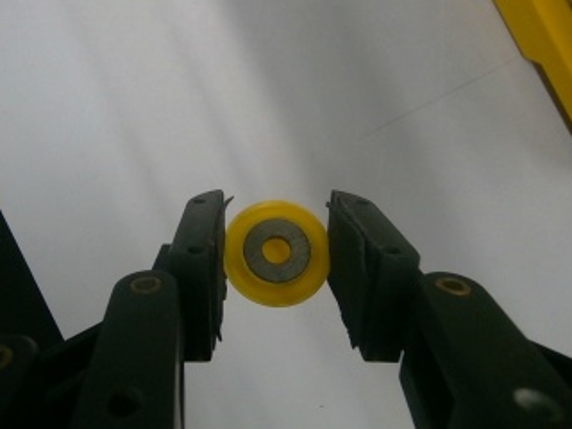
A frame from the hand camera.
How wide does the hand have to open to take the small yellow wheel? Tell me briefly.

Somewhere near 2.3 centimeters.

